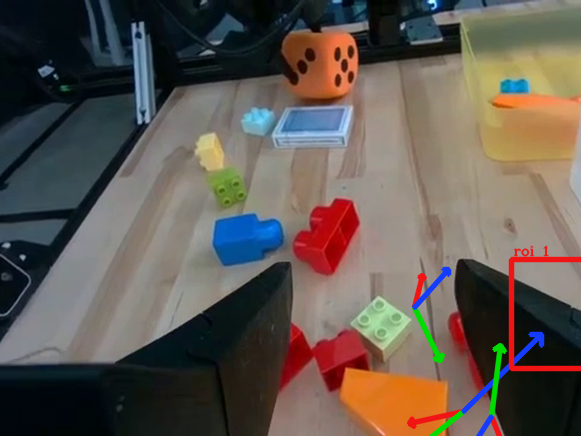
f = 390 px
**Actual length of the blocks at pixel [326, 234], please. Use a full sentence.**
The longest measurement of the blocks at pixel [326, 234] is around 2.7 inches.

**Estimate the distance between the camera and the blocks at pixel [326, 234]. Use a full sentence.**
The blocks at pixel [326, 234] are at a depth of 13.0 inches.

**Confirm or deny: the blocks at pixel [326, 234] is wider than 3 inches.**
no

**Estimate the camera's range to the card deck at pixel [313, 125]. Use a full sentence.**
Relative to the camera, the card deck at pixel [313, 125] sits at a depth of 19.2 inches.

